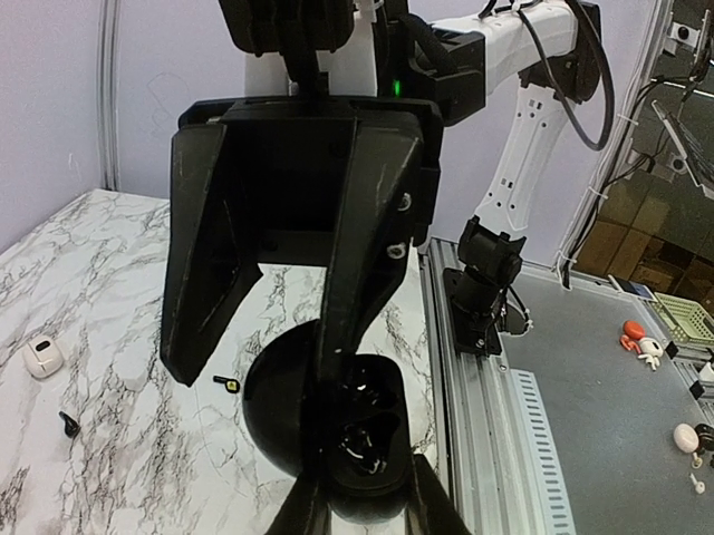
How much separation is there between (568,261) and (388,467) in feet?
2.55

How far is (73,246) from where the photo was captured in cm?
48.9

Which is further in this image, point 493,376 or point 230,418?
point 493,376

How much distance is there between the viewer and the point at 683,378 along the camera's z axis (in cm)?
51.6

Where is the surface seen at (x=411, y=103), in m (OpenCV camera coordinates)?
(0.017, -0.062, 0.125)

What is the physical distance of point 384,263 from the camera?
0.446 ft

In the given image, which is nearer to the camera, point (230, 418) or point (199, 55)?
point (230, 418)

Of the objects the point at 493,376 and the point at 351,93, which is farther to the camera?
the point at 493,376

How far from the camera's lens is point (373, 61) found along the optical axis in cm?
11.9

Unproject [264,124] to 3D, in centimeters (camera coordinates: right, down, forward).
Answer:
(-3.2, -4.9, 11.4)

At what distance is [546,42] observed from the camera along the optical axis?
273 mm

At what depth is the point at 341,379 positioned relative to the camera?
8.6cm

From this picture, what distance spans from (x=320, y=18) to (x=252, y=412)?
0.329 feet

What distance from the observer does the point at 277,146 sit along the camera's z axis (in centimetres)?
11.9

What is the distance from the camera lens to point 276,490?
283 mm

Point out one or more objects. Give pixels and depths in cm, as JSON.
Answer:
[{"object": "charging case", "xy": [359, 446], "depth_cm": 8.1}]

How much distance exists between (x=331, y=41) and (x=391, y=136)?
3.3 centimetres

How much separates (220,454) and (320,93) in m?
0.31
